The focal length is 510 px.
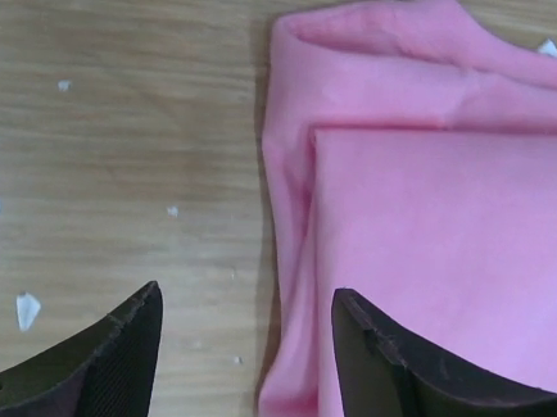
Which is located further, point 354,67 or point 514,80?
point 514,80

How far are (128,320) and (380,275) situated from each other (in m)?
0.109

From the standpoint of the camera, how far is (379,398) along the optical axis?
0.097m

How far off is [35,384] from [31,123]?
0.126 meters

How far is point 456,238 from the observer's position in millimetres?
197

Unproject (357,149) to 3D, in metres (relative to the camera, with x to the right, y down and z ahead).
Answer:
(0.028, -0.021, 0.180)

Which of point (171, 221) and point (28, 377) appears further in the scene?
point (171, 221)

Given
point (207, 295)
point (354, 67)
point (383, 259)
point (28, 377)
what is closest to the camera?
point (28, 377)

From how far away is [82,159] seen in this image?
0.184 m

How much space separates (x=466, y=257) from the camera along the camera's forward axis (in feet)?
0.659

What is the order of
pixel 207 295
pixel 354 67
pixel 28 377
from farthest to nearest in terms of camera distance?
pixel 207 295 → pixel 354 67 → pixel 28 377

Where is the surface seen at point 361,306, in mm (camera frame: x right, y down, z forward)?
(21, 25, 128)

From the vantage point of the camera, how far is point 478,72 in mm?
203

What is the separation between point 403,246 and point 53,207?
5.23 inches

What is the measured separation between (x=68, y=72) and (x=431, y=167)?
0.439 ft

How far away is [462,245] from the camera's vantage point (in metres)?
0.199

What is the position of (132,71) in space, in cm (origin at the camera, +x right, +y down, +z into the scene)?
(-5.2, -4.8, 17.9)

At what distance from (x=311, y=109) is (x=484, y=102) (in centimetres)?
7.8

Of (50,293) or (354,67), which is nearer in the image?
(354,67)

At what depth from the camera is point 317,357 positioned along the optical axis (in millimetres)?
206

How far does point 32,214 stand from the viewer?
18.5 centimetres

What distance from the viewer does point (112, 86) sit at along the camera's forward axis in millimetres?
179

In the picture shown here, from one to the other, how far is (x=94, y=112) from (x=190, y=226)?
56 mm
